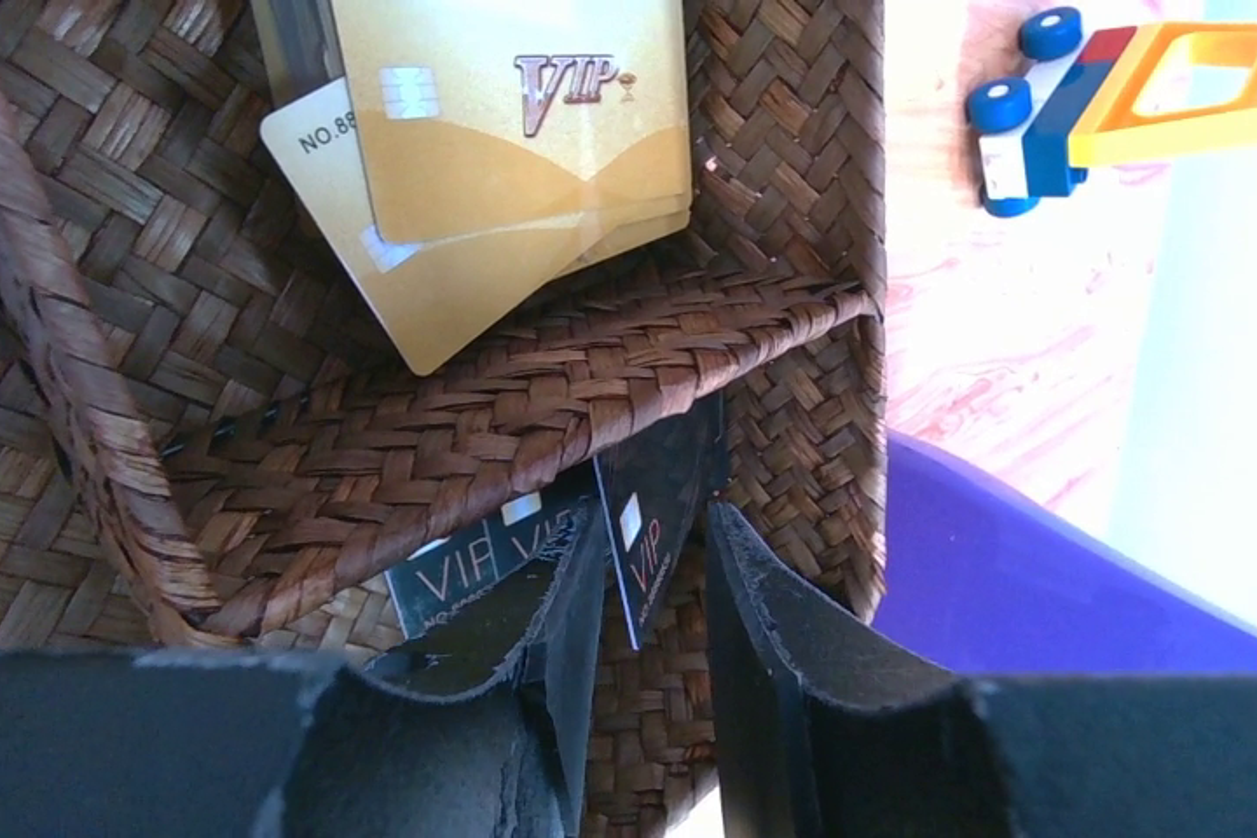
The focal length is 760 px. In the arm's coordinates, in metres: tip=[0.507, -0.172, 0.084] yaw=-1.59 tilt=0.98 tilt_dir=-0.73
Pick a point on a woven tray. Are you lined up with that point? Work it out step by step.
Woven tray: pixel (166, 322)
Where the gripper would land if lowered straight down: (470, 450)
Error right in the picture: about -0.067 m
Error up in the picture: about 0.037 m
Picture right, in the arm's axes = (cos(yaw), sin(yaw)) = (cos(-1.59), sin(-1.59)) = (-0.019, -1.000)
Picture up, in the arm's axes = (-sin(yaw), cos(yaw)) = (1.000, -0.019)
Move = error right * picture right + error up * picture up = -0.067 * (-0.019, -1.000) + 0.037 * (1.000, -0.019) = (0.038, 0.066) m
Target = tip + move = (0.507, -0.172) + (0.038, 0.066) = (0.545, -0.106) m
Distance to move = sqrt(0.038^2 + 0.066^2) = 0.076 m
Lined up (within 0.02 m)? 0.076 >= 0.02, so no
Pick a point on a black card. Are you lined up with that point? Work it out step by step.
Black card: pixel (660, 472)
Where the gripper would land if lowered straight down: (470, 450)
Error right in the picture: about 0.036 m
Error up in the picture: about -0.005 m
Picture right, in the arm's axes = (cos(yaw), sin(yaw)) = (cos(-1.59), sin(-1.59)) = (-0.019, -1.000)
Picture up, in the arm's axes = (-sin(yaw), cos(yaw)) = (1.000, -0.019)
Move = error right * picture right + error up * picture up = 0.036 * (-0.019, -1.000) + (-0.005) * (1.000, -0.019) = (-0.006, -0.036) m
Target = tip + move = (0.507, -0.172) + (-0.006, -0.036) = (0.501, -0.208) m
Distance to move = sqrt((-0.006)^2 + (-0.036)^2) = 0.036 m
Lined up (within 0.02 m)? 0.036 >= 0.02, so no
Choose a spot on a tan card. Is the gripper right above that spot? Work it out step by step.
Tan card: pixel (521, 96)
Where the gripper would land if lowered straight down: (470, 450)
Error right in the picture: about -0.006 m (measured in the arm's xy plane; from this camera angle, the point appears right of the landing spot)
Error up in the picture: about 0.082 m
Picture right, in the arm's axes = (cos(yaw), sin(yaw)) = (cos(-1.59), sin(-1.59)) = (-0.019, -1.000)
Picture up, in the arm's axes = (-sin(yaw), cos(yaw)) = (1.000, -0.019)
Move = error right * picture right + error up * picture up = -0.006 * (-0.019, -1.000) + 0.082 * (1.000, -0.019) = (0.082, 0.004) m
Target = tip + move = (0.507, -0.172) + (0.082, 0.004) = (0.589, -0.168) m
Distance to move = sqrt(0.082^2 + 0.004^2) = 0.082 m
Lined up (within 0.02 m)? 0.082 >= 0.02, so no
